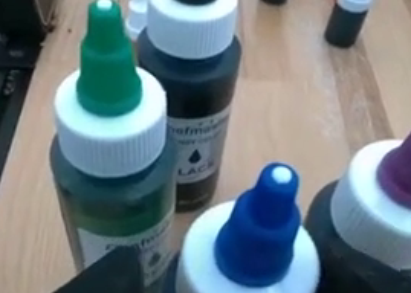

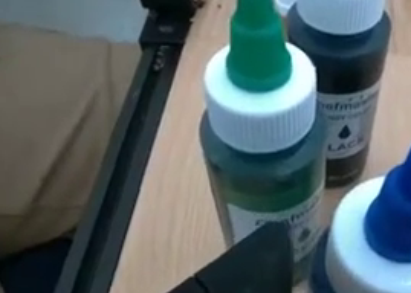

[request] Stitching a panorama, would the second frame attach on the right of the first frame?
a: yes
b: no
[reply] b
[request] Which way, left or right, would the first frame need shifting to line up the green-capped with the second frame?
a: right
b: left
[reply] a
